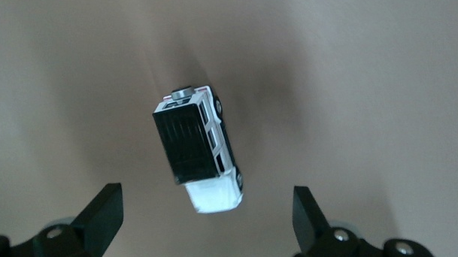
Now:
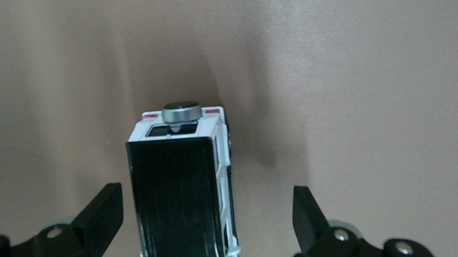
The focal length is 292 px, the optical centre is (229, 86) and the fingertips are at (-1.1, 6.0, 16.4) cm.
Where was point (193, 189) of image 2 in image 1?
[192, 133]
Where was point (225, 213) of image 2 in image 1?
[218, 148]
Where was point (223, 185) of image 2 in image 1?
[215, 132]
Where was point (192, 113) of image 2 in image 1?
[188, 92]
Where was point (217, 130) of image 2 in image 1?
[203, 100]
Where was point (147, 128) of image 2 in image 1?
[163, 104]
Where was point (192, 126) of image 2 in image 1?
[188, 99]
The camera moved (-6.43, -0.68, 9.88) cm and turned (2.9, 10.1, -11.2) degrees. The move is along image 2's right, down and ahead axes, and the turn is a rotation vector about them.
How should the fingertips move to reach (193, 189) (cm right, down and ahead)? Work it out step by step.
Same point in image 1: (192, 133)
Lens distortion: small
With the camera's turn undone = (192, 133) rotated by (-2.9, -10.1, 11.2) degrees = (127, 137)
Disparity in x = 127 − 193 = -66 px
Pixels from centre = 127 − 229 = -102 px
Depth = (focal length × move right − pixels from centre × move ahead) / disparity = (292 × (-6.43) − (-102) × 9.88) / (-66) = (-1877.56 − (-1007.76)) / (-66) = -869.8 / (-66) = 13.2 cm
Right of the camera = (x − centre x) × depth / focal length = (193 − 229) × 13.2 / 292 = -1.6 cm
Down from the camera = (y − centre y) × depth / focal length = (189 − 86) × 13.2 / 292 = 4.7 cm
From the fingertips = (right, down, depth) − fingertips = (-1.6, 4.7, 13.2) − (-1.1, 6.0, 16.4) = (-0.5, -1.3, -3.2) cm
Between the fingers? maybe
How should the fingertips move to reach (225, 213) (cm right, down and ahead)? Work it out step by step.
Same point in image 1: (218, 148)
Lens distortion: small
With the camera's turn undone = (218, 148) rotated by (-2.9, -10.1, 11.2) degrees = (151, 157)
Disparity in x = 151 − 225 = -74 px
Pixels from centre = 151 − 229 = -78 px
Depth = (focal length × move right − pixels from centre × move ahead) / disparity = (292 × (-6.43) − (-78) × 9.88) / (-74) = (-1877.56 − (-770.64)) / (-74) = -1106.92 / (-74) = 15.0 cm
Right of the camera = (x − centre x) × depth / focal length = (225 − 229) × 15.0 / 292 = -0.2 cm
Down from the camera = (y − centre y) × depth / focal length = (213 − 86) × 15.0 / 292 = 6.5 cm
From the fingertips = (right, down, depth) − fingertips = (-0.2, 6.5, 15.0) − (-1.1, 6.0, 16.4) = (0.9, 0.5, -1.4) cm
Between the fingers? yes
